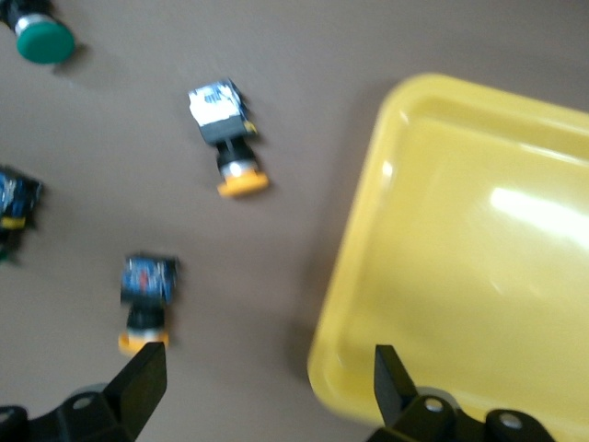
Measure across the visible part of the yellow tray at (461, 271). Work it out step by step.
True size ≈ 24.9 cm
Edge pixels: (449, 392), (478, 86)
Size in the image = √((478 − 449)² + (392 − 86)²) = 307 px
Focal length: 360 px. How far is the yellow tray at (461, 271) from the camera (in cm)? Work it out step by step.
Distance = focal length × true size / size in the image = 360 × 24.9 / 307 = 29.2 cm
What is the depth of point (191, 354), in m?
0.312
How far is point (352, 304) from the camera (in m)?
0.299
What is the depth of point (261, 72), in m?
0.281
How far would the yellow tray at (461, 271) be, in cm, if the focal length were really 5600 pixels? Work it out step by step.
Distance = focal length × true size / size in the image = 5600 × 24.9 / 307 = 454.2 cm
